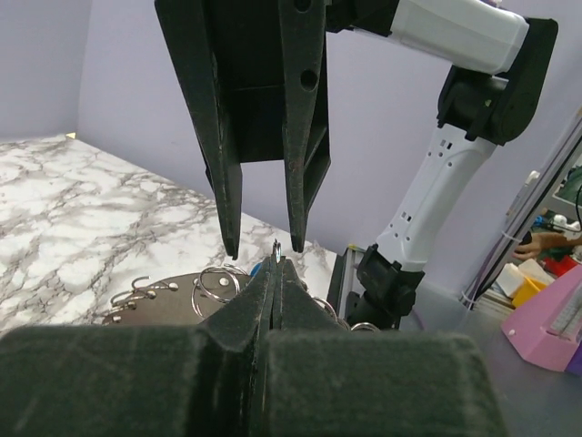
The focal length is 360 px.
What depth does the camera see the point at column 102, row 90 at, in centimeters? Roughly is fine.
84
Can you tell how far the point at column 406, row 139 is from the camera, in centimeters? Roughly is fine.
75
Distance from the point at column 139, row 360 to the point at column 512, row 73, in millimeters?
450
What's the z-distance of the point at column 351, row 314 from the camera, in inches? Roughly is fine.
23
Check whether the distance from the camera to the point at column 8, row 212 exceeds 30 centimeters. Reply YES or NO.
YES
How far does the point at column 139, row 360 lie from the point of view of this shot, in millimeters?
32
